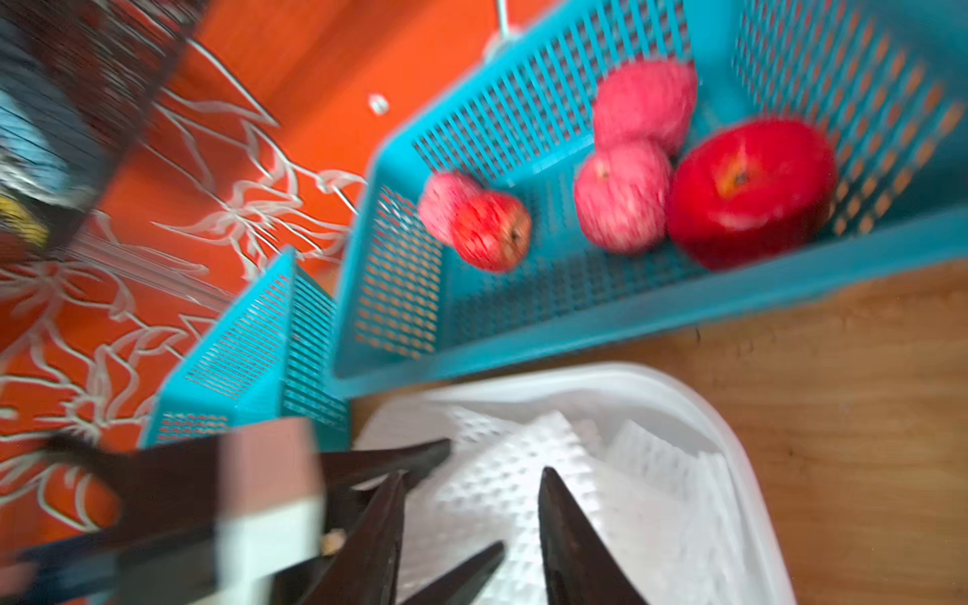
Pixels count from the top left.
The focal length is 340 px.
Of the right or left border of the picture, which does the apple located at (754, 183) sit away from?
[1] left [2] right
1
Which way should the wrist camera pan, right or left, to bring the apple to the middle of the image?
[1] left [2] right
2
